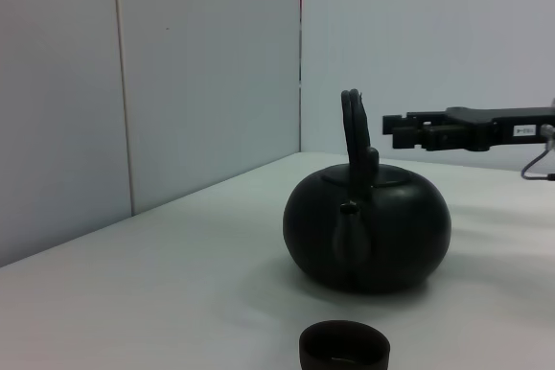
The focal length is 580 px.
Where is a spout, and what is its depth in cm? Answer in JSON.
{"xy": [351, 239], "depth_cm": 41.2}
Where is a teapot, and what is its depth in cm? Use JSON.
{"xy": [366, 223], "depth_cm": 42.3}
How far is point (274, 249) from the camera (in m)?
0.56
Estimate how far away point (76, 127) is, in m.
0.60
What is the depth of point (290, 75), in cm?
95.4
